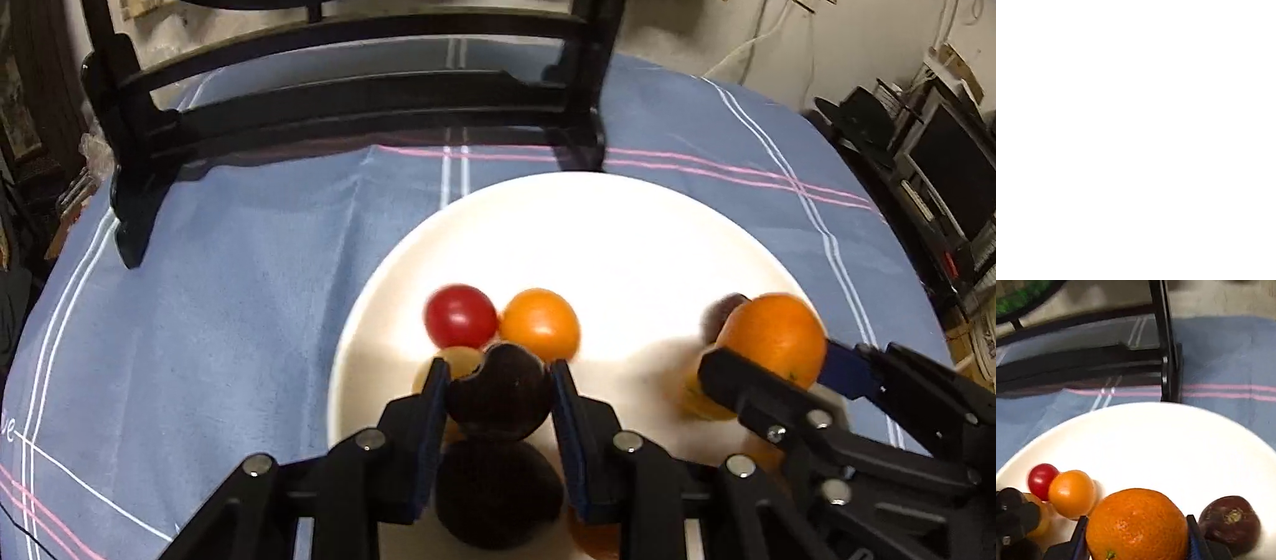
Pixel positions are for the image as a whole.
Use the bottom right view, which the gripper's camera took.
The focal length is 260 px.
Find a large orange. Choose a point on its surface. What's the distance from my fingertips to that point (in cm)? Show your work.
Where the fingertips would meet: at (1140, 528), depth ≈ 12.9 cm
Large orange: at (1138, 538), depth ≈ 9.1 cm
Ahead = object depth − fingertip depth = 9.1 − 12.9 = -3.8 cm
Right of the fingertips ≈ -0.1 cm
Down from the fingertips ≈ -0.7 cm
Distance = √(ahead² + right² + down²) = √((-3.8)² + (-0.1)² + (-0.7)²) = 3.9 cm
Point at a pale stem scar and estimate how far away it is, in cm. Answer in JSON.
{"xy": [1233, 515], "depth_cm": 15.1}
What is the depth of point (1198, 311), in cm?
79.0
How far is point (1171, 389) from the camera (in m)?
0.235
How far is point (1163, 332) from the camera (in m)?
0.226
